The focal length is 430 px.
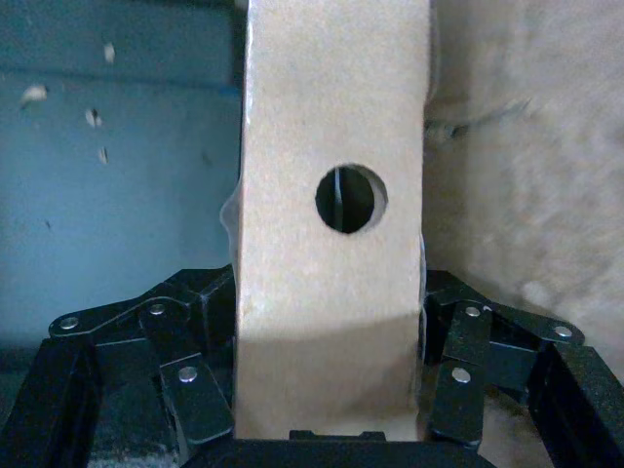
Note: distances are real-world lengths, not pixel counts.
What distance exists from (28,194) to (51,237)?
0.087 feet

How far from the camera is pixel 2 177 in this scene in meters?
0.225

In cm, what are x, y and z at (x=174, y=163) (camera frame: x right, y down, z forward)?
(-8.0, -4.1, 24.2)

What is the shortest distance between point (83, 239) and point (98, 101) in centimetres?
7.8

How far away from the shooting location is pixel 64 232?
236 mm

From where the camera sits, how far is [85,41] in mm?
212

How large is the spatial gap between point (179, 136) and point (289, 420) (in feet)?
0.588

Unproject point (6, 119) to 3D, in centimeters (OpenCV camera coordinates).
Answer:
(-16.5, -6.2, 22.0)

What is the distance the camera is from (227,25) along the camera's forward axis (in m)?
0.225

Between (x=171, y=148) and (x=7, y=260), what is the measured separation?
113mm

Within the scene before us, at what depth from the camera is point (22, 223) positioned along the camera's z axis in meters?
0.231

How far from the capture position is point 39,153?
0.226 m

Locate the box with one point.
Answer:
[329, 116]

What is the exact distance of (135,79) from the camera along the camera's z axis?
0.735ft

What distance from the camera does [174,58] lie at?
0.732ft
